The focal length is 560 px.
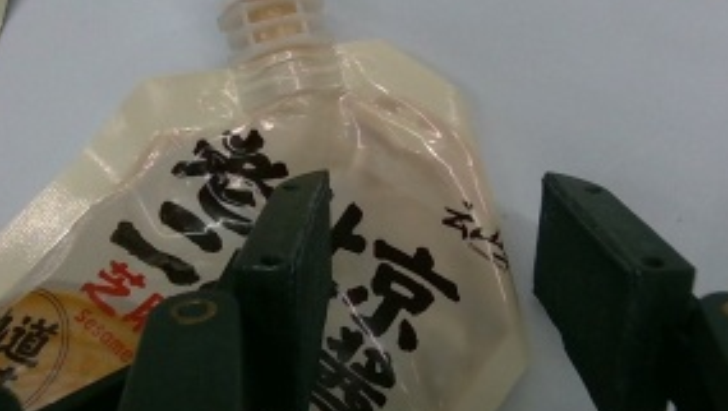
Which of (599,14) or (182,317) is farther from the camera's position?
(599,14)

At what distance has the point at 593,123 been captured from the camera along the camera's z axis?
0.405 feet

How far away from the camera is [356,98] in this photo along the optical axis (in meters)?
0.12

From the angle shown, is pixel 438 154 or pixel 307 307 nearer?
pixel 307 307

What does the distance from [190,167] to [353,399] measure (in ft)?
0.19

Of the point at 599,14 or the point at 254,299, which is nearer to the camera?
the point at 254,299

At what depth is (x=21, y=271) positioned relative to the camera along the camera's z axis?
0.369 ft

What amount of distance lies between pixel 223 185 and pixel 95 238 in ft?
0.09

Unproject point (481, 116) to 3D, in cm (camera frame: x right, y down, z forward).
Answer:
(2.7, -2.0, 12.4)

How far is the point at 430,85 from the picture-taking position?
0.412 feet

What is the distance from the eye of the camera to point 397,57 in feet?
0.42

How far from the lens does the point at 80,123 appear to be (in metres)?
0.12

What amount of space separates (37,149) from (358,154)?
0.07m

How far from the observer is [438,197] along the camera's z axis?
11.4cm

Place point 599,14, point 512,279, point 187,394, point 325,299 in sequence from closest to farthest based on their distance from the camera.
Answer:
point 187,394 < point 325,299 < point 512,279 < point 599,14

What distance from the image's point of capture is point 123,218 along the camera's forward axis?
0.11 metres

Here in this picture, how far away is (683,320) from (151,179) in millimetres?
100

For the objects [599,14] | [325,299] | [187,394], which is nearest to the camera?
[187,394]

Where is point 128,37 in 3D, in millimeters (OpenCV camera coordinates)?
(-54, -39, 129)

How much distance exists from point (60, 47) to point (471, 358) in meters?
0.11

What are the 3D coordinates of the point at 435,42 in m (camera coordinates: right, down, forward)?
(0.017, -0.039, 0.129)

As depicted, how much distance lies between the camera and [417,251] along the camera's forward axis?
10.8cm

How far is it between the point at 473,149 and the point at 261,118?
0.05 meters
